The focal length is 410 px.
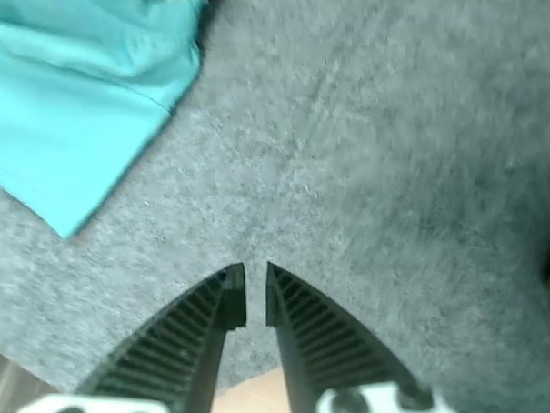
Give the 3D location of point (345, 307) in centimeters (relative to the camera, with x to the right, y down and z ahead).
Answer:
(4.0, 5.7, 23.3)

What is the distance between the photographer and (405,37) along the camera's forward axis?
0.741 ft

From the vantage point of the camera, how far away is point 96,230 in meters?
0.256

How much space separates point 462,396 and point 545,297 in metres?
0.069

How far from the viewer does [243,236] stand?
243 millimetres

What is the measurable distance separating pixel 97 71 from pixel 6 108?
6.3 cm

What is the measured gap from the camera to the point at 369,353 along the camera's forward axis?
0.090 m

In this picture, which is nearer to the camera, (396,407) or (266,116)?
(396,407)

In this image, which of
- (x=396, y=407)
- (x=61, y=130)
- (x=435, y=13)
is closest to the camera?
(x=396, y=407)

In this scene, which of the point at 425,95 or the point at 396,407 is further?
the point at 425,95

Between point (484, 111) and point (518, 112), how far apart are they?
0.057 feet

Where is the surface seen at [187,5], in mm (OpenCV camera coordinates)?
(-47, -108, 221)

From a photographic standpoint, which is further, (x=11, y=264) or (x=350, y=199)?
(x=11, y=264)

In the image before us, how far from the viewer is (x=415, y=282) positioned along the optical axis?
230 millimetres

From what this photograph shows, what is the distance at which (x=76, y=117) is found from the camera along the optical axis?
24.6 cm

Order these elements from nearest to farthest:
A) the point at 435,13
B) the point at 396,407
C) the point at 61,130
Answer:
the point at 396,407, the point at 435,13, the point at 61,130

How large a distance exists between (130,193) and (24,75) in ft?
0.304

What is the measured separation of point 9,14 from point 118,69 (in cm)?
7.3

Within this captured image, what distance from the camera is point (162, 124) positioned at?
0.793 feet

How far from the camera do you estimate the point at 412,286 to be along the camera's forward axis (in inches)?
9.07

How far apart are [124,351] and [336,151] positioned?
17.1 cm

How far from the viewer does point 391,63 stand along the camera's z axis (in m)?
0.228

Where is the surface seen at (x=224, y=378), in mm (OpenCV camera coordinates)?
(-30, 102, 245)
